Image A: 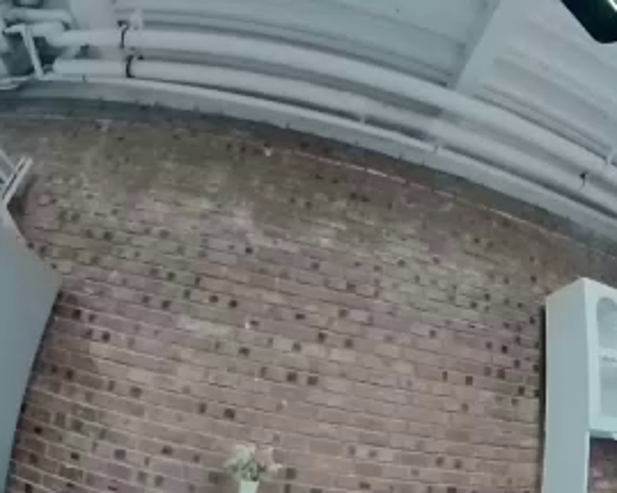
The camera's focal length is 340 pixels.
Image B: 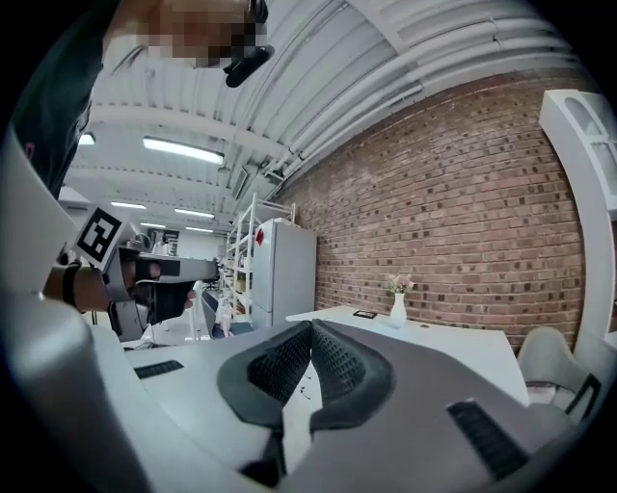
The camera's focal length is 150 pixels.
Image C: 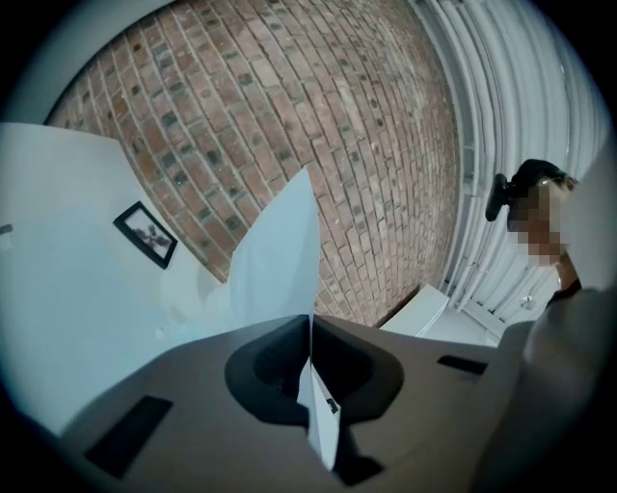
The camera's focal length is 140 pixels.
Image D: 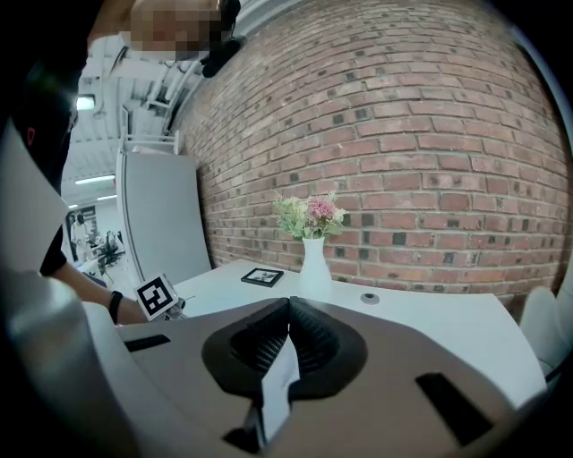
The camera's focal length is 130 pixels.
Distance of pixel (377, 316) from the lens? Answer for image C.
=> 1.18 m
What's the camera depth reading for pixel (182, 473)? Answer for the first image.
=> 1.09 m
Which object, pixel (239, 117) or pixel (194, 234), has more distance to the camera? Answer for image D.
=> pixel (194, 234)
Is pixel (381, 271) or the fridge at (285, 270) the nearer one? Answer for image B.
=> pixel (381, 271)
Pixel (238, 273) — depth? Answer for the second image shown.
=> 2.48 m
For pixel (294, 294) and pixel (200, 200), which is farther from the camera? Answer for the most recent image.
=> pixel (200, 200)
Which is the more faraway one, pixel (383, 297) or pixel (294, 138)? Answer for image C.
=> pixel (383, 297)
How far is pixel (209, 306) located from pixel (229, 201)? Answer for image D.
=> 0.61 m
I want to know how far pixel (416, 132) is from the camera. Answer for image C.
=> 0.54 m
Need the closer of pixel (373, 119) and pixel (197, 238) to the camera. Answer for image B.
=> pixel (373, 119)
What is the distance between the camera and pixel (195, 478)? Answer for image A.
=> 1.09 m
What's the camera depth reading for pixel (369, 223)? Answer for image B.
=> 1.24 m
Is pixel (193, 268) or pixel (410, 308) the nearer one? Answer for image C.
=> pixel (193, 268)
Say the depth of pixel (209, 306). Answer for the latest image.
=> 0.39 m
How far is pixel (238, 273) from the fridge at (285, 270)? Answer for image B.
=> 1.54 m
